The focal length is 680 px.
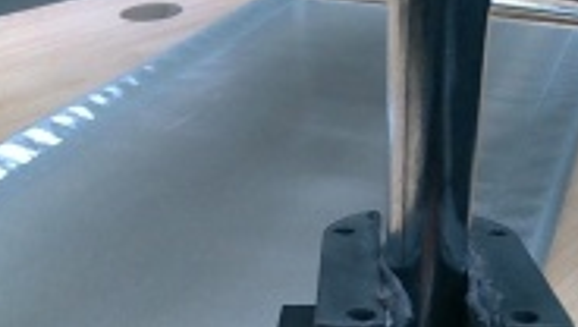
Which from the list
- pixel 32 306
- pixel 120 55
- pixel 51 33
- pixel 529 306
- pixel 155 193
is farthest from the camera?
pixel 51 33

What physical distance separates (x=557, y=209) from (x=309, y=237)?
0.111 metres

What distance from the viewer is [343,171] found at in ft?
1.093

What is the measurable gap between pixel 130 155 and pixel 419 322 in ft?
0.963

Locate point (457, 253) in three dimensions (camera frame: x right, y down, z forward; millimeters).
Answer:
(21, 11, 85)

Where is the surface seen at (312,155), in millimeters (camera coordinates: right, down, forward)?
(13, -3, 350)

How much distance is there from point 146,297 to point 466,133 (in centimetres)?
20.0

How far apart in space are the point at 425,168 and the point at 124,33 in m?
0.493

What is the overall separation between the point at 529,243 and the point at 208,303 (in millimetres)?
130

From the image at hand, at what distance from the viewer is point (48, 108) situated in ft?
1.398

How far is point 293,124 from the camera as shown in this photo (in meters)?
0.384

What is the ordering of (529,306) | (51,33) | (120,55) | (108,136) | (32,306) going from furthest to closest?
(51,33) → (120,55) → (108,136) → (32,306) → (529,306)

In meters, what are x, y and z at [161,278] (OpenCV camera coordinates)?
(-0.049, 0.045, 0.268)

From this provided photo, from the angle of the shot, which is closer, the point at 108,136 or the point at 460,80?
the point at 460,80

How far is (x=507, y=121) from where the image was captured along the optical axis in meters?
0.376

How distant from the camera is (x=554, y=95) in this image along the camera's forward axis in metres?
0.400

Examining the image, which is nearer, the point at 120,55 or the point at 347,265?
the point at 347,265

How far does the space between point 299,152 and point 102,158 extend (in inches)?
4.00

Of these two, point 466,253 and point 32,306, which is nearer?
point 466,253

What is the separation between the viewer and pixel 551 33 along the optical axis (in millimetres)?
503

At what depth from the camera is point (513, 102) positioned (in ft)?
1.296

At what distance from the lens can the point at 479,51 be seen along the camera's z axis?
78 millimetres

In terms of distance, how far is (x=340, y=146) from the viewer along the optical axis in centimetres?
35.8
